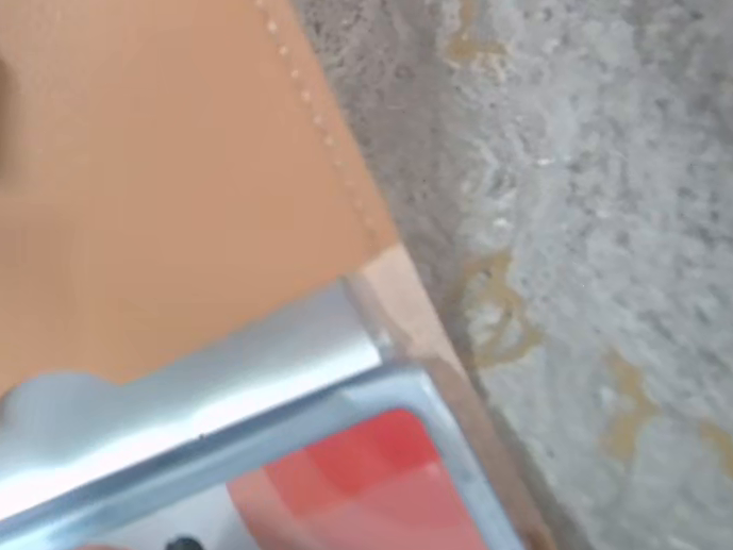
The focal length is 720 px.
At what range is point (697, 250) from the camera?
0.117 meters

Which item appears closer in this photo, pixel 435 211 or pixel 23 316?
pixel 23 316

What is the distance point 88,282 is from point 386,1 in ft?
0.238

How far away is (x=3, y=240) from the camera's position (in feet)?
0.274

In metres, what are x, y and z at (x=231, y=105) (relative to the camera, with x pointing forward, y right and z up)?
(0.087, -0.016, 0.019)

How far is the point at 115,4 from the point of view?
7.7cm

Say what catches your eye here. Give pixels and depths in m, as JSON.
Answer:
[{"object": "sleeved white red-circled card", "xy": [375, 545], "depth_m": 0.099}]

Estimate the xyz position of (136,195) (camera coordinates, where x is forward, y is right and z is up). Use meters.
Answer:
(0.086, -0.028, 0.009)

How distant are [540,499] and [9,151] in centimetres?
8.1

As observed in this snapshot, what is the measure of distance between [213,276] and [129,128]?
22 mm

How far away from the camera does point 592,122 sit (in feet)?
0.400

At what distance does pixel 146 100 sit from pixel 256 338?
0.115 ft

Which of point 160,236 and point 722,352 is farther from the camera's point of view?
point 722,352

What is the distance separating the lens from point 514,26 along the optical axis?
126mm

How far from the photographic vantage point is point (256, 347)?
0.334 feet

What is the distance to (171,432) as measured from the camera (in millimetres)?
103

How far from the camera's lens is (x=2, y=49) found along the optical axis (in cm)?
7.5
